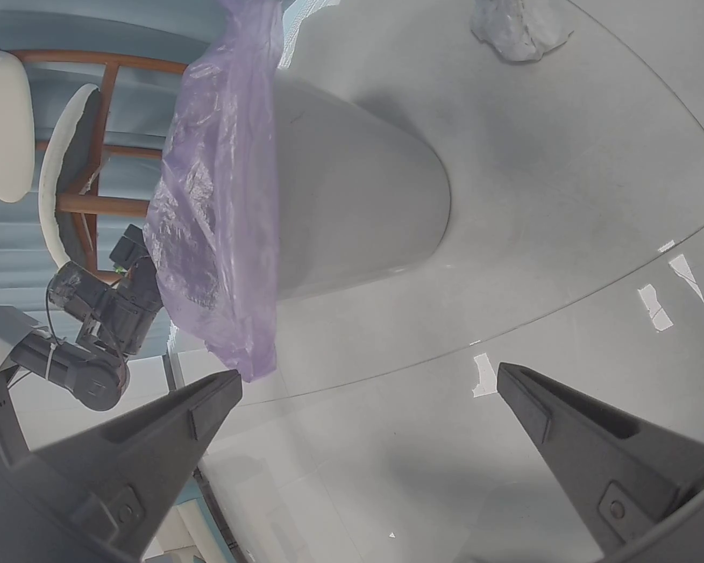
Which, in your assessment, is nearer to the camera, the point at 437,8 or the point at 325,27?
the point at 437,8

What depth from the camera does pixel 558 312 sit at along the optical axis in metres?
0.221

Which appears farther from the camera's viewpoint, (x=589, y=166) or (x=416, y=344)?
(x=416, y=344)

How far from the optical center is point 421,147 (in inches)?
10.95

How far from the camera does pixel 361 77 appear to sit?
36.5 cm

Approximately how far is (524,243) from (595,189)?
85 mm

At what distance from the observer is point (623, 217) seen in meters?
0.166

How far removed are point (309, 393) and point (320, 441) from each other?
0.370 feet

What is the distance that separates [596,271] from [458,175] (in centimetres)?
17.3

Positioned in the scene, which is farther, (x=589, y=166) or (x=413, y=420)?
(x=413, y=420)

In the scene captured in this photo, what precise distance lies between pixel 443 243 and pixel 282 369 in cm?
50.9

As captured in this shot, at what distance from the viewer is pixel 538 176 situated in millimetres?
216

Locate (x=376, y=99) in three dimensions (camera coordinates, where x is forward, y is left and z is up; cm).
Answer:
(35.0, -3.2, 26.3)

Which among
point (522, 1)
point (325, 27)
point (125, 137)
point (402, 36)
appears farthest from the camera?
point (125, 137)

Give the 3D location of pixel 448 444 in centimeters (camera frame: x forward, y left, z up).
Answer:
(33.1, -12.1, -21.8)

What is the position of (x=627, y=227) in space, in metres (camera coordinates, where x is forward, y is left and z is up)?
(0.164, -0.231, 0.036)

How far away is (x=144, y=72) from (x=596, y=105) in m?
0.837

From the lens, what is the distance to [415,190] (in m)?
0.243

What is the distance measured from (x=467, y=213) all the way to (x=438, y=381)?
0.207 metres

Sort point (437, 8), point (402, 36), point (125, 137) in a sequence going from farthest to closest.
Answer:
point (125, 137) > point (402, 36) > point (437, 8)

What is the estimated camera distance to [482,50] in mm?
224

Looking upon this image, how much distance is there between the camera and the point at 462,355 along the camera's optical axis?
0.997 ft

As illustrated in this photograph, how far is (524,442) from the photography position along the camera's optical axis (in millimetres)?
254
